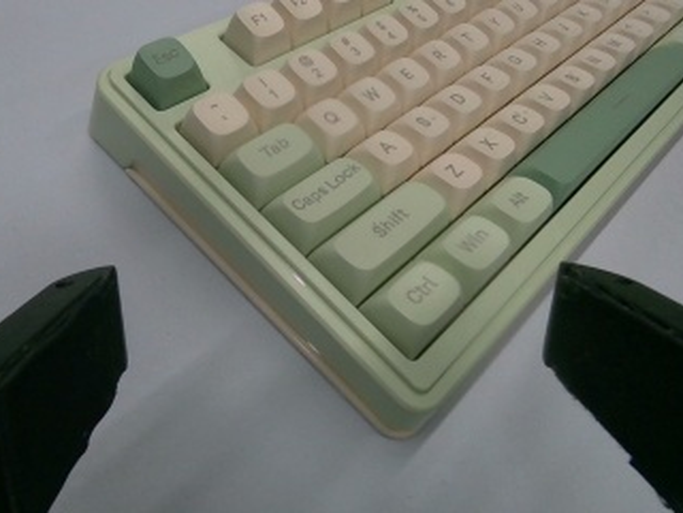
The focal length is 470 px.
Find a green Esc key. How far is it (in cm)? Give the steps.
Position in the image: (165, 78)
Edges: (147, 44), (177, 103)
Size in the image = √((177 − 147)² + (103 − 44)²) = 66 px
Physical size ≈ 2.0 cm
Distance from the camera = focal length × physical size / size in the image = 470 × 2.0 / 66 = 14.2 cm
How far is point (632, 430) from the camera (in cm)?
7.2
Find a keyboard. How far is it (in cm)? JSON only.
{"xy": [387, 148], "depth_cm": 13.9}
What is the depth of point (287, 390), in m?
0.126
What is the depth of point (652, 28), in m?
0.194
